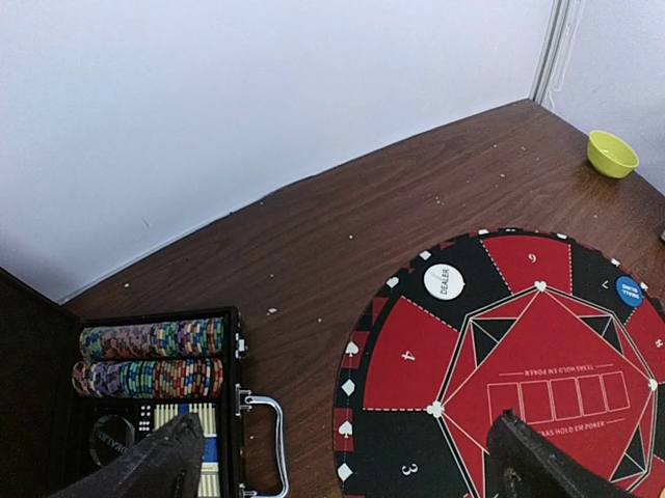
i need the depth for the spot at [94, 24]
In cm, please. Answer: roughly 23.2cm
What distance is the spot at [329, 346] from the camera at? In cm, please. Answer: roughly 35.6cm
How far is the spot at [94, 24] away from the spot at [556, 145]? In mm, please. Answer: roughly 753mm
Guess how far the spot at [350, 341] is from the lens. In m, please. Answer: roughly 0.356m
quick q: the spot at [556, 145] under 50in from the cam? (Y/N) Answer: Y
